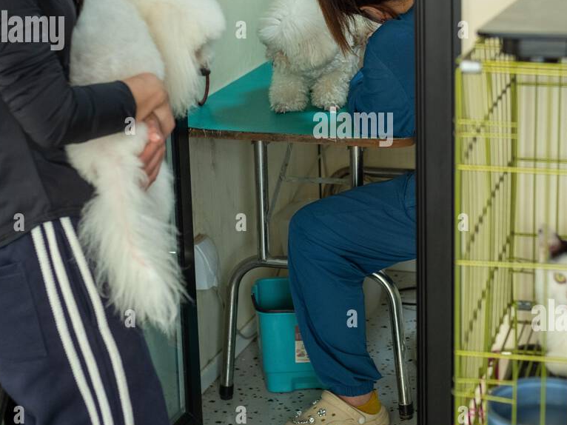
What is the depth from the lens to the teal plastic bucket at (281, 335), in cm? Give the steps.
Edge pixels: (260, 278), (295, 391)
Physical span across the view ≈ 31.3 cm
Span in the image = sqrt((295 - 260)^2 + (391 - 278)^2) = 118 px
Focal length ≈ 1010 px
Depth = focal length * physical span / span in the image = 1010 * 31.3 / 118 = 267.9 cm
